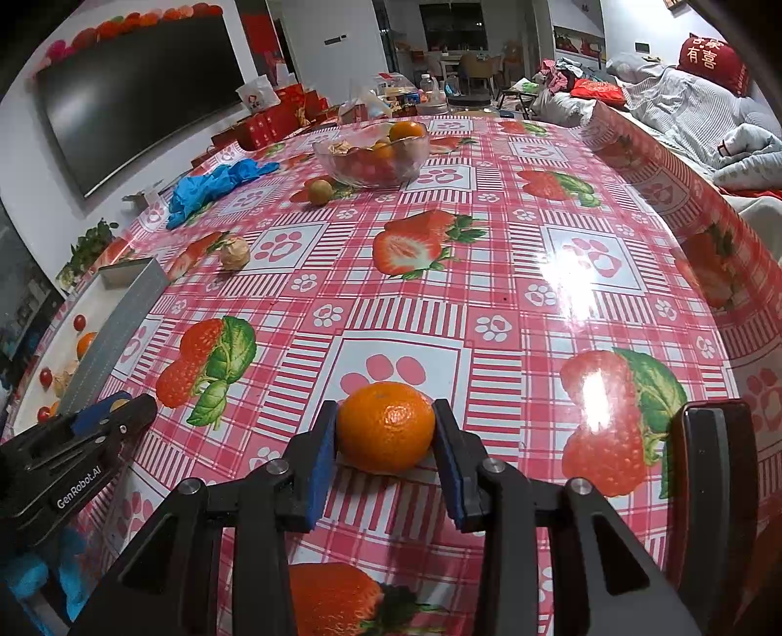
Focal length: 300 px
I'm about to grab the tangerine at x=386, y=420. How wide is it? Tell me briefly. Answer: 35 mm wide.
Let me check the distance from the blue cloth at x=194, y=191 to the tangerine at x=386, y=420. Tell me briefly. Answer: Approximately 489 mm.
